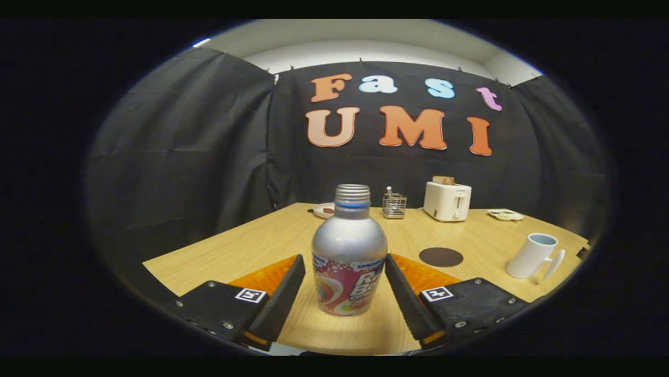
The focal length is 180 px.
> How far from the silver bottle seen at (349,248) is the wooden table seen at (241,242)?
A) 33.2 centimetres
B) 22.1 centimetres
A
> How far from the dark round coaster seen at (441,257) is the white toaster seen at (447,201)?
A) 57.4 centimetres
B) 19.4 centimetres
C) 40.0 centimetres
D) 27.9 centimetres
D
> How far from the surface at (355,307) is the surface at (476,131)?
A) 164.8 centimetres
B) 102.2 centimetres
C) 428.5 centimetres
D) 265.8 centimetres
B
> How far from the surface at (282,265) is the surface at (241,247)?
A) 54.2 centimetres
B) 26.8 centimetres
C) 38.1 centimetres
B
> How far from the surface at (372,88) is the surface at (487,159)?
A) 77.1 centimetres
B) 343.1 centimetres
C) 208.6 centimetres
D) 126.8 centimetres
A
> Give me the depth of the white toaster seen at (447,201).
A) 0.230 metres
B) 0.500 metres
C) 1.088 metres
B
